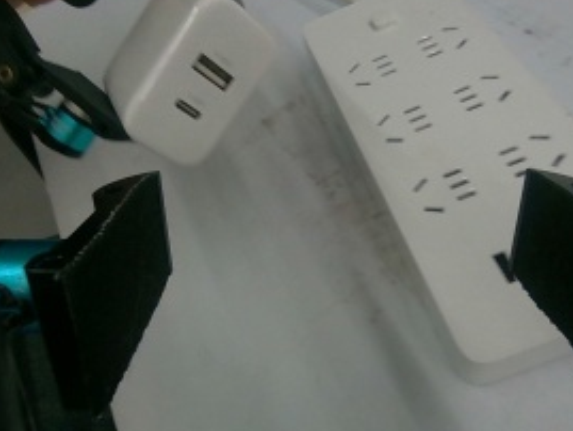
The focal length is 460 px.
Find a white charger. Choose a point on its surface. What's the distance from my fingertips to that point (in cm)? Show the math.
Where the fingertips would meet: pixel (340, 250), depth ≈ 11.2 cm
White charger: pixel (190, 62), depth ≈ 14.7 cm
Ahead = object depth - fingertip depth = 14.7 - 11.2 = 3.5 cm
Right of the fingertips ≈ -4.5 cm
Down from the fingertips ≈ -5.8 cm
Distance = sqrt(ahead^2 + right^2 + down^2) = sqrt(3.5^2 + (-4.5)^2 + (-5.8)^2) = 8.1 cm
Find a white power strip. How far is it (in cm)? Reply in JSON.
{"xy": [456, 122], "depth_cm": 20.7}
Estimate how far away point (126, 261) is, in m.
0.090
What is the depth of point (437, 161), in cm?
19.9
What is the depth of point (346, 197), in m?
0.237
